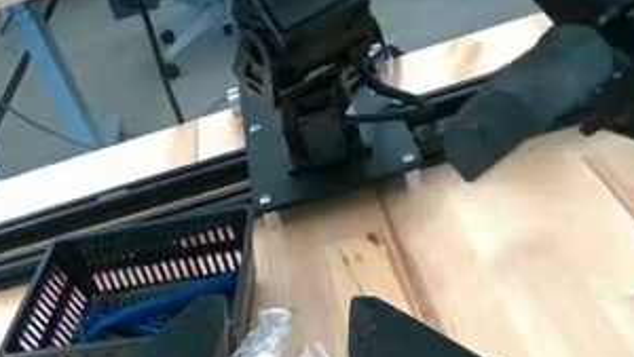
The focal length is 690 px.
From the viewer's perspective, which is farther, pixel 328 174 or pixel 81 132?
pixel 81 132

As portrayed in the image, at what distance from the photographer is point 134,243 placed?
47.9cm

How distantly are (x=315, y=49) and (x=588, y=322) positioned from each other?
0.745 feet

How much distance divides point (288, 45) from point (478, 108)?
23.7 centimetres

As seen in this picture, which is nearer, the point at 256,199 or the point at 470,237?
the point at 470,237

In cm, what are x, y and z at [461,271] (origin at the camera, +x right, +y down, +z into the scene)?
(8.8, 5.8, 43.8)

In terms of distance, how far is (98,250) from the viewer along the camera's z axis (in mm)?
481

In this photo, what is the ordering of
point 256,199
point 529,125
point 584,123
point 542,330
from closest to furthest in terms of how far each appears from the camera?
point 529,125 → point 584,123 → point 542,330 → point 256,199

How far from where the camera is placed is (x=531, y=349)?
380 millimetres

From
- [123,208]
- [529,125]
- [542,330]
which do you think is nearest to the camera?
[529,125]

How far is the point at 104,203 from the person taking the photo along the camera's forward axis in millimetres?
576

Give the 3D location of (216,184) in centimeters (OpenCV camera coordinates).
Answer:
(-8.6, 0.6, 57.7)

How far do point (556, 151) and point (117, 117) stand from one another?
93.58 inches

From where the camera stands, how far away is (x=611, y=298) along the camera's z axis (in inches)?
15.56

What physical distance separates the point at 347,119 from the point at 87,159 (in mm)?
304

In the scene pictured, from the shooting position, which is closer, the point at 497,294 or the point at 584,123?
the point at 584,123

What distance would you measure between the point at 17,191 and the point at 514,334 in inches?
19.55

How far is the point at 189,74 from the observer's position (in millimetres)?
2980

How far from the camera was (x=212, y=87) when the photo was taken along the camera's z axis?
2.833 m

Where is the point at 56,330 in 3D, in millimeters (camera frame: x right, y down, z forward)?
(-178, 104, 444)

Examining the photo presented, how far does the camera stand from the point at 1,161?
2657mm

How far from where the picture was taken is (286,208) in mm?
504

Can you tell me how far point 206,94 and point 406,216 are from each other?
238.7cm
